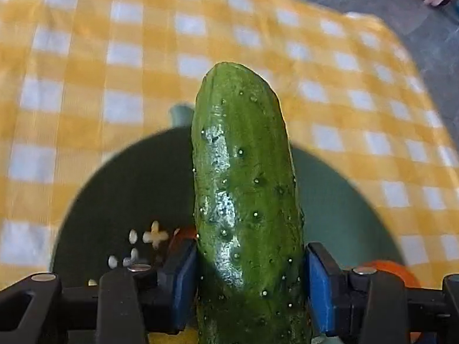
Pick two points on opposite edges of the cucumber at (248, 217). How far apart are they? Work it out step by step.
True span ≈ 3.4 cm
Edges: (194, 221), (303, 215)
Span in pixels = √((303 − 194)² + (221 − 215)²) = 109 px
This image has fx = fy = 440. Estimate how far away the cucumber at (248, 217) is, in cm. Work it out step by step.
Distance = focal length × true span ÷ span in pixels = 440 × 3.4 ÷ 109 = 13.7 cm
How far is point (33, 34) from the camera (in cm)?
30.5
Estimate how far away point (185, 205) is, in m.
0.258
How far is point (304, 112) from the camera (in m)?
0.400
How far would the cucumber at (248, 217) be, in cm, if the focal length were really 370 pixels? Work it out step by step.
Distance = focal length × true span ÷ span in pixels = 370 × 3.4 ÷ 109 = 11.5 cm
